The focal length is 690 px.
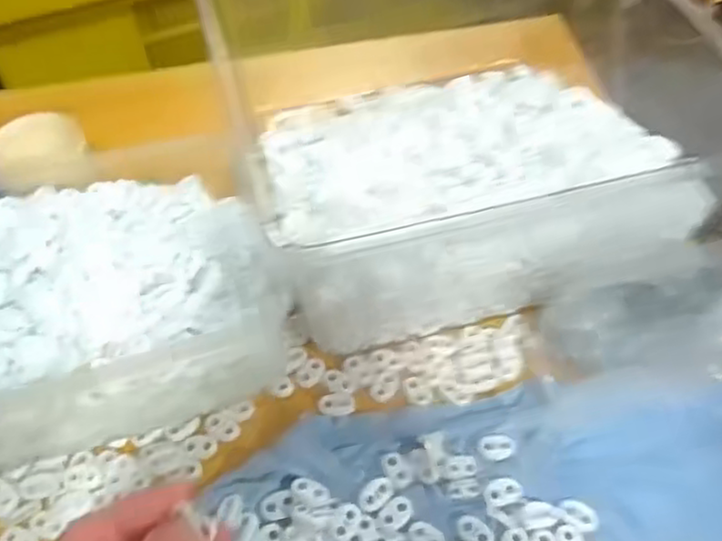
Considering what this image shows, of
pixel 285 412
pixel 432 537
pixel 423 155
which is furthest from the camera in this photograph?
pixel 423 155

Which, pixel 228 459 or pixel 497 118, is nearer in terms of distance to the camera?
pixel 228 459

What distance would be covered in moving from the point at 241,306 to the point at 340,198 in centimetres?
9.9

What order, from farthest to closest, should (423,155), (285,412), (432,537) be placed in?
(423,155), (285,412), (432,537)

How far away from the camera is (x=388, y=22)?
1.474 m

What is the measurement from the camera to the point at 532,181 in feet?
1.427

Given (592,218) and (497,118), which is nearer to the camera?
(592,218)

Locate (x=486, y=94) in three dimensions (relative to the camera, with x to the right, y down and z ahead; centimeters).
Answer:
(9.6, -13.3, 53.6)

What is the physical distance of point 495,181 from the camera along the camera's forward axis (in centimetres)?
44.3

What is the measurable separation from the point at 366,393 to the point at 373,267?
3.57 inches

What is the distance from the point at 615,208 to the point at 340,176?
177mm

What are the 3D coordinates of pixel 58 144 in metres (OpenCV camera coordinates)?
(-0.217, -0.090, 0.511)

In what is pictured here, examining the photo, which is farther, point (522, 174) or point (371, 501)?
point (522, 174)

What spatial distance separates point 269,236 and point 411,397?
135 millimetres

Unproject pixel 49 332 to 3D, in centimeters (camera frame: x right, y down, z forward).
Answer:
(-17.1, 3.5, 38.3)

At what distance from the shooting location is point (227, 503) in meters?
0.389

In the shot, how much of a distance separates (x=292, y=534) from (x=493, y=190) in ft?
0.783

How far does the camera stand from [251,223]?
1.465 feet

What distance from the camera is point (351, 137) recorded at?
51.4cm

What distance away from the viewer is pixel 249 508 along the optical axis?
389mm

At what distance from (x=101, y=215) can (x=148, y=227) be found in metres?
0.030

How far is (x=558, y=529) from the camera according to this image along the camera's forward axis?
38.0 cm

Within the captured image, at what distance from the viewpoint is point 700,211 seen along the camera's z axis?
42.3 cm
